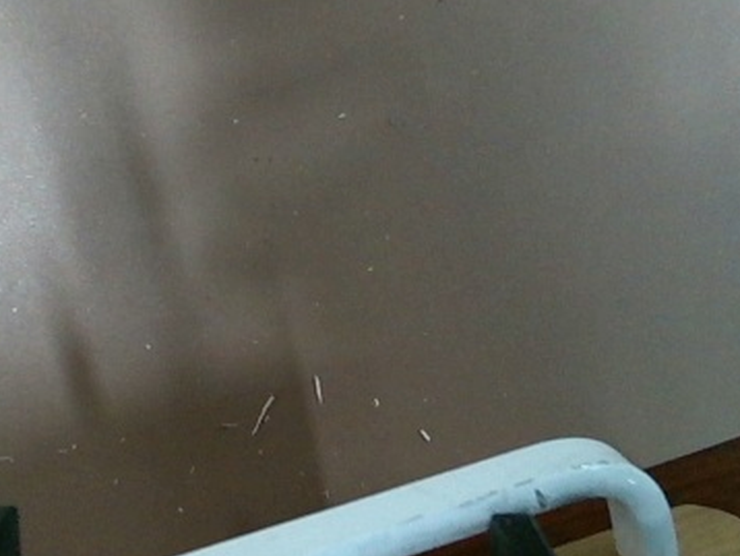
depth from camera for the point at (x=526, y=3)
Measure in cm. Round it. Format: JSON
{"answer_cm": 28}

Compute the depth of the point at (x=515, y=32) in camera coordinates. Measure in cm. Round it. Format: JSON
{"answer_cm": 28}

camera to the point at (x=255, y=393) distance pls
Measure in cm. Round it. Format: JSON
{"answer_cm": 30}

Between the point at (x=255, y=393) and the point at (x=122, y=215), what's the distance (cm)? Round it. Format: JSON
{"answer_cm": 8}

